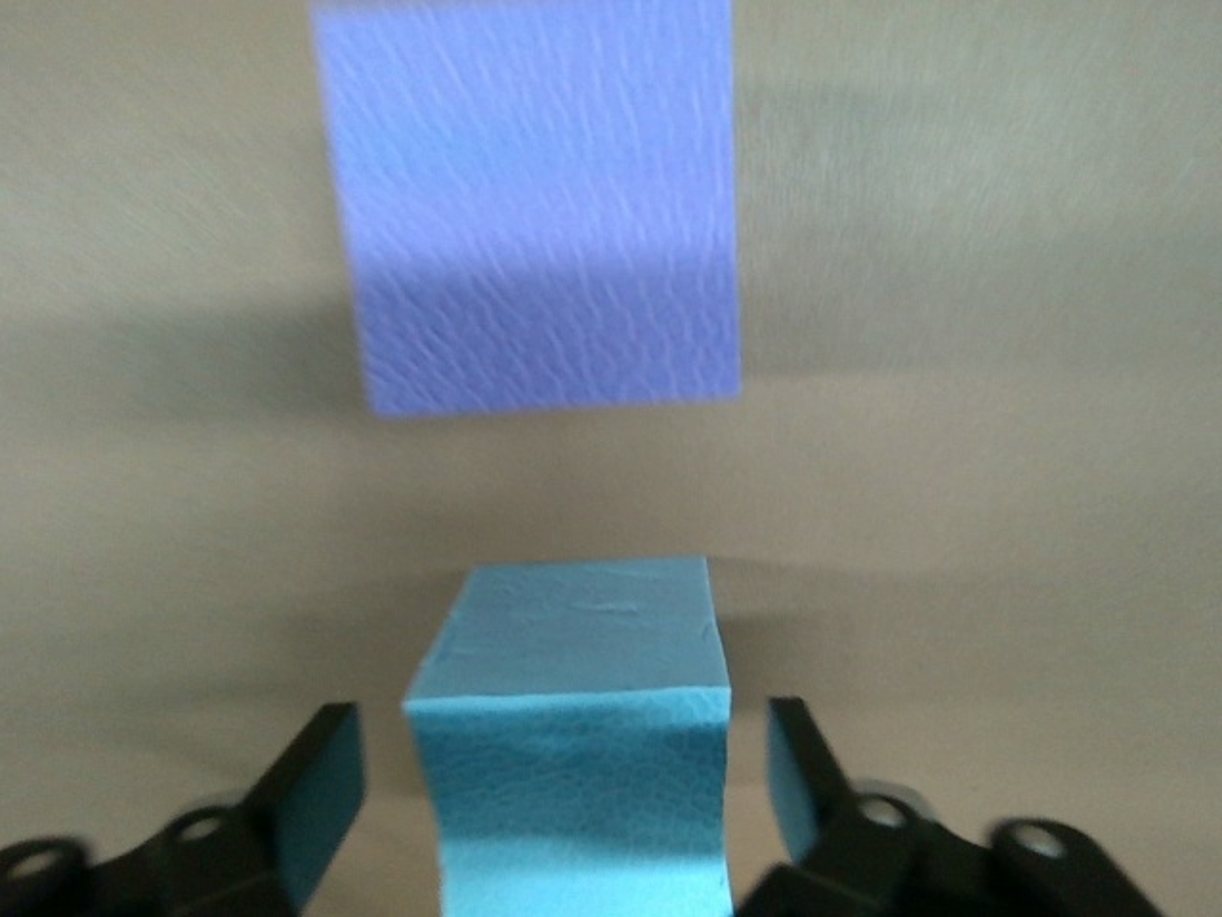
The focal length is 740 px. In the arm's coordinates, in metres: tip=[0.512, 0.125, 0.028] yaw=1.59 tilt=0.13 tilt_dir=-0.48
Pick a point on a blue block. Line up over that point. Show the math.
Blue block: at (566, 705)
Going straight down, the gripper lands at: (566, 730)
Error right in the image ≈ 0.005 m
Error up in the image ≈ 0.027 m
Image right, in the arm's axes = (cos(yaw), sin(yaw)) = (cos(1.59), sin(1.59)) = (-0.019, 1.000)
Image up, in the arm's axes = (-sin(yaw), cos(yaw)) = (-1.000, -0.019)
Move = error right * image right + error up * image up = 0.005 * (-0.019, 1.000) + 0.027 * (-1.000, -0.019) = (-0.027, 0.004) m
Goal = tip + move = (0.512, 0.125) + (-0.027, 0.004) = (0.485, 0.129) m
Distance to move = sqrt((-0.027)^2 + 0.004^2) = 0.027 m
Lined up to begin with (within 0.02 m)? 0.027 >= 0.02, so no
